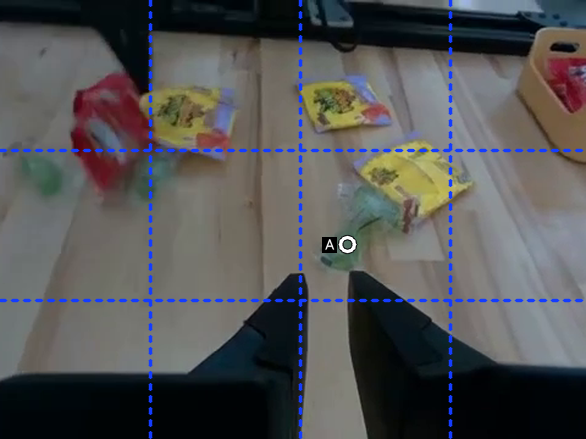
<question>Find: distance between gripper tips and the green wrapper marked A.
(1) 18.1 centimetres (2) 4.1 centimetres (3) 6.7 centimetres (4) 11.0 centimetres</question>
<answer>1</answer>
